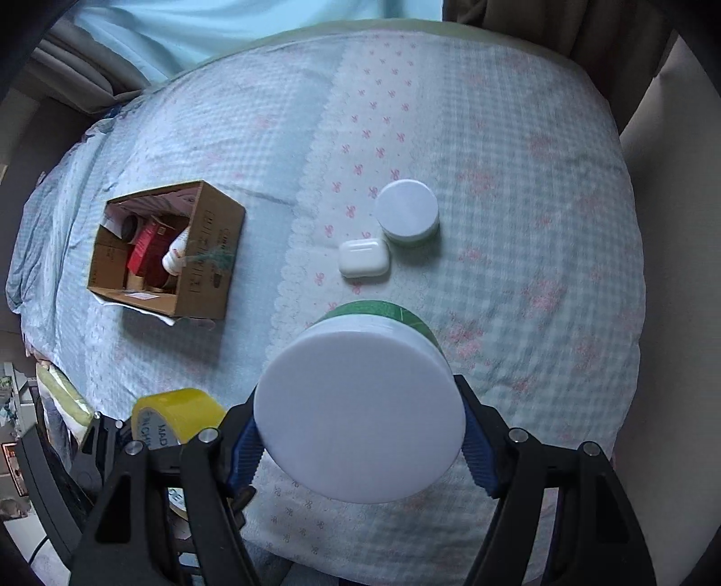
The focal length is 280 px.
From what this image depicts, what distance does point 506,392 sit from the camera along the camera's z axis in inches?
10.74

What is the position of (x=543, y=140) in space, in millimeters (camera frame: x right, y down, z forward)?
(261, -240, 274)

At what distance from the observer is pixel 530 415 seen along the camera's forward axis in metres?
0.26

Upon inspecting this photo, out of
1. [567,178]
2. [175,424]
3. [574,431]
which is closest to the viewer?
[175,424]

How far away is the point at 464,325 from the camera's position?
0.29 meters

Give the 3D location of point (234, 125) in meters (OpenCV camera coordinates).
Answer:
(-0.232, -0.336, 0.384)

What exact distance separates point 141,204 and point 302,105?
32.2 centimetres

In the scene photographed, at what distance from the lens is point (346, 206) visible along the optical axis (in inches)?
13.03

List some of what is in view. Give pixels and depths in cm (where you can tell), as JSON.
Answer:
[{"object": "white lid", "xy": [360, 419], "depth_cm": 6.8}, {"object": "white earbud case", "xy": [363, 257], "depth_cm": 30.6}, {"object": "beige wall", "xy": [667, 270]}, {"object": "bed", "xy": [518, 180], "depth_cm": 28.3}, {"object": "open cardboard box", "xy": [207, 252], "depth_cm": 30.3}, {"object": "curtain", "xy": [225, 26]}]

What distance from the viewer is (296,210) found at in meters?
0.34

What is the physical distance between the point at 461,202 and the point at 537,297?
0.14m

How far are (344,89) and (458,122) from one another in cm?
19.4

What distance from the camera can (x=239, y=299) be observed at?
35.7cm

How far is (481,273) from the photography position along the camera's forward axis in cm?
29.0

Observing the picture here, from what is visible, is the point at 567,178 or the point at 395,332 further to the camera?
the point at 567,178

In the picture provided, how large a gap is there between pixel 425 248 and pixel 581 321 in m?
0.21

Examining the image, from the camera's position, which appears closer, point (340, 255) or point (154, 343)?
point (340, 255)

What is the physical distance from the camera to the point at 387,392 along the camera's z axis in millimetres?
67
